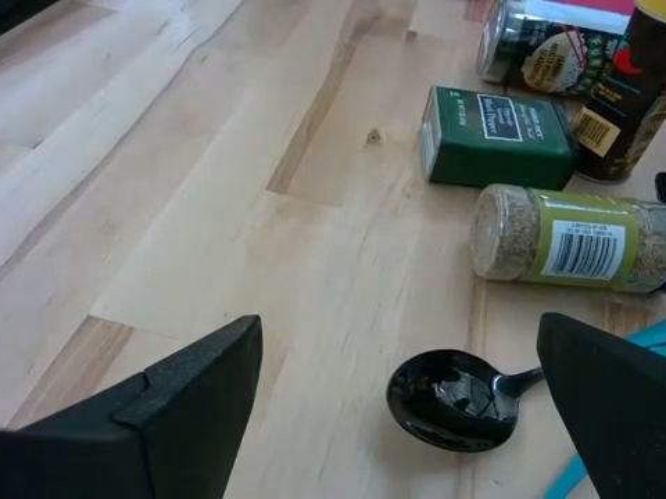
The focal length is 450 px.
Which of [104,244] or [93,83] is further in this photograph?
[93,83]

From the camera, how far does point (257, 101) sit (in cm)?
30.1

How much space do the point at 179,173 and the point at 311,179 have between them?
73mm

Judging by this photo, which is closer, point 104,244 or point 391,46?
point 104,244

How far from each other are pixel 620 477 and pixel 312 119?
10.19 inches

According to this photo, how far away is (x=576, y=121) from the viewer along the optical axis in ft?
0.876

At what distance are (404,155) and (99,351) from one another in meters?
0.193

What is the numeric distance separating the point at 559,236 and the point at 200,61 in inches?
10.64

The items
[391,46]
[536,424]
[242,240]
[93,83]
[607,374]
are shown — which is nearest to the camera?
[607,374]

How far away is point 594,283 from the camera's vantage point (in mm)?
201

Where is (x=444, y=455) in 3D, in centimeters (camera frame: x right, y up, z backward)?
(4.3, -7.9, -16.8)

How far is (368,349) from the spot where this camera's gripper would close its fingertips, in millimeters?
89

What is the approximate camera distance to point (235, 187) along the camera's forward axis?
25.1 centimetres

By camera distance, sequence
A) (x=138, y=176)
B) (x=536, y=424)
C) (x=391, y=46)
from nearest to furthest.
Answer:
(x=536, y=424)
(x=138, y=176)
(x=391, y=46)

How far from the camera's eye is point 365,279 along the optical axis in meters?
0.217

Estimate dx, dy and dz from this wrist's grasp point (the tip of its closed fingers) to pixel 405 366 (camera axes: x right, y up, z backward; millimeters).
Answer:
(10, -23, -53)

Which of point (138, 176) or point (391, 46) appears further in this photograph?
point (391, 46)

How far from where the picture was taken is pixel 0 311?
198 millimetres

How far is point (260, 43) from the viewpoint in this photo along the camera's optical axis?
348mm

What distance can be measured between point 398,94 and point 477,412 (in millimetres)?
232

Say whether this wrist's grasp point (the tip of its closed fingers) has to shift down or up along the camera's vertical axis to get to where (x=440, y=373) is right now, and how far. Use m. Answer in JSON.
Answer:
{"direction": "down", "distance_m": 0.025}

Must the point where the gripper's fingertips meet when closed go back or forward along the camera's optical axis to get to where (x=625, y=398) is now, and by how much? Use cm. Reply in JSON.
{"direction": "back", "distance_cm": 3.5}

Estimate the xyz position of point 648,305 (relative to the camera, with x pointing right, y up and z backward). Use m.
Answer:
(0.159, -0.028, -0.215)

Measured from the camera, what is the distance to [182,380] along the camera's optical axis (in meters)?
0.073

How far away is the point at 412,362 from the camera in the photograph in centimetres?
16.4

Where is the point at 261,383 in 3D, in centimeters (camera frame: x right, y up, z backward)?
(-2.9, -5.4, -18.3)

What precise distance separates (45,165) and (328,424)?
8.18 inches
